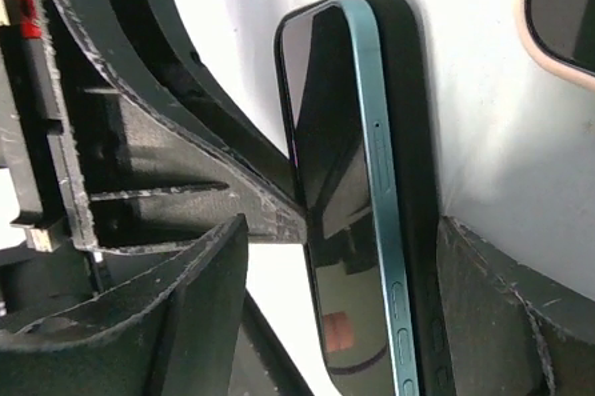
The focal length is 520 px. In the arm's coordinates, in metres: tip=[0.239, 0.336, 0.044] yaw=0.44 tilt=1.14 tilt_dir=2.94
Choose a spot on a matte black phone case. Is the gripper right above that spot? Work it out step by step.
Matte black phone case: at (403, 64)
Spot straight below the gripper: (369, 219)
Gap right in the picture ≈ 0.004 m
Gap up in the picture ≈ 0.044 m
Picture right, in the arm's axes = (cos(yaw), sin(yaw)) = (cos(0.44), sin(0.44)) = (0.905, 0.426)
Picture up, in the arm's axes = (-sin(yaw), cos(yaw)) = (-0.426, 0.905)
Move = gap right × picture right + gap up × picture up = 0.004 × (0.905, 0.426) + 0.044 × (-0.426, 0.905) = (-0.015, 0.042) m
Goal = tip + move = (0.239, 0.336) + (-0.015, 0.042) = (0.224, 0.378) m
Distance to move = √((-0.015)² + 0.042²) = 0.045 m
Lined up (within 0.02 m)? 0.045 ≥ 0.02, so no
